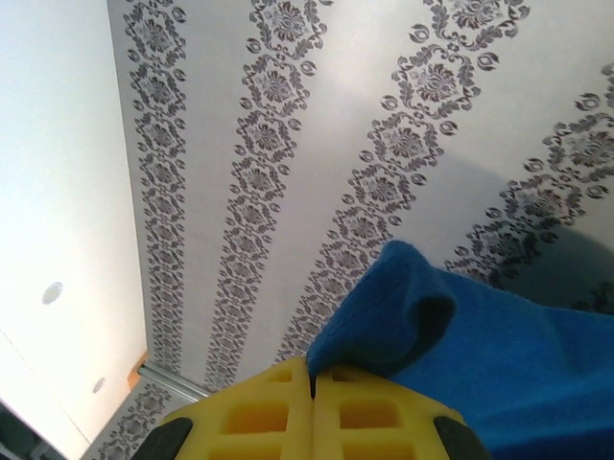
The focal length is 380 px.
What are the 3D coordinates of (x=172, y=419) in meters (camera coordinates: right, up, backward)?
(-0.023, -0.031, -0.062)

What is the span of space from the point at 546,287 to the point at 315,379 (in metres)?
0.404

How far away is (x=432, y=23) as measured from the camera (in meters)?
0.280

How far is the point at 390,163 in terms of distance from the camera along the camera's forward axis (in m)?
0.369

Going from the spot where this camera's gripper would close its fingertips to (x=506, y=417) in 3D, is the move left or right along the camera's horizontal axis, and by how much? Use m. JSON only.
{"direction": "right", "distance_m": 0.075}

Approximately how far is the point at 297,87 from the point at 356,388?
32.7cm

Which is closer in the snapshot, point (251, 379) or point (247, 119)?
point (251, 379)

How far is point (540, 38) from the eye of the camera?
26.2 centimetres

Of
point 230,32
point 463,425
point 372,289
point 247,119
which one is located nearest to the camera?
point 463,425

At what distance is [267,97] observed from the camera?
37.2cm

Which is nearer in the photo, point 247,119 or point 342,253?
point 247,119

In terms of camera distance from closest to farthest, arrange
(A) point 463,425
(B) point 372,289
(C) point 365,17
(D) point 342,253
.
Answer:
(A) point 463,425
(B) point 372,289
(C) point 365,17
(D) point 342,253

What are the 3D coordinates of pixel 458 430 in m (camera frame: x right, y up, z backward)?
(0.024, -0.031, -0.059)

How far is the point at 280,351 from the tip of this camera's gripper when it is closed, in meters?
0.621

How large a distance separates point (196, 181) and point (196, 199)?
32mm

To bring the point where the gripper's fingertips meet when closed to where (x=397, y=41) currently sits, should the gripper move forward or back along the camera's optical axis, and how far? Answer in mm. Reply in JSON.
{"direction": "forward", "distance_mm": 203}

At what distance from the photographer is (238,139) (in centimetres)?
41.9

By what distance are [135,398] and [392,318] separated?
0.981m

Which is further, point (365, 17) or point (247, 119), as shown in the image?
point (247, 119)

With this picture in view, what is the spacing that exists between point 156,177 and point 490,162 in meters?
0.407

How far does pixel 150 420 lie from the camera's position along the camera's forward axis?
0.865m

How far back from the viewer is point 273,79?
14.05 inches

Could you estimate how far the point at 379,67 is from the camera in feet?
1.033

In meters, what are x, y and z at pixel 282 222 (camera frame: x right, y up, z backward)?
(-0.031, 0.014, -0.477)

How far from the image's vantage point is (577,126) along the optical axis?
0.289m

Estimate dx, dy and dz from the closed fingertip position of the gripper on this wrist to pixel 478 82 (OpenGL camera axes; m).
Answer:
(0.134, 0.154, -0.201)
